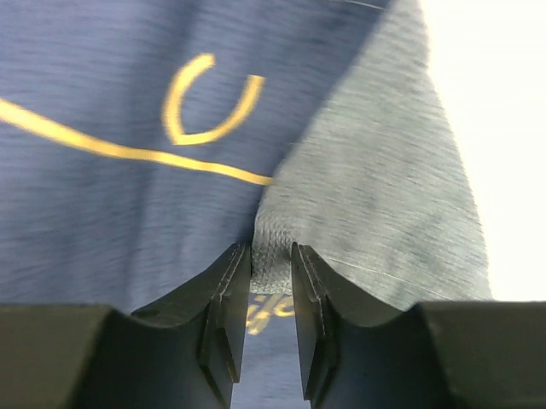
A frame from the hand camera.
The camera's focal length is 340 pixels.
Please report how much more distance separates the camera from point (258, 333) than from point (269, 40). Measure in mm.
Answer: Around 60 millimeters.
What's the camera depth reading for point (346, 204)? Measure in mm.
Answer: Around 152 millimeters.
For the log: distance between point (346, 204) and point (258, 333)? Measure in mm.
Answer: Around 82 millimeters.
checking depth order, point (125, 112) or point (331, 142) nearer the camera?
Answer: Point (125, 112).
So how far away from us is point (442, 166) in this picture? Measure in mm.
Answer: Around 152 millimeters.
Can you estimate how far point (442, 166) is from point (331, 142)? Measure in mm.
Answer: Around 55 millimeters.
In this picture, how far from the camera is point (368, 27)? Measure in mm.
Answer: Around 120 millimeters.
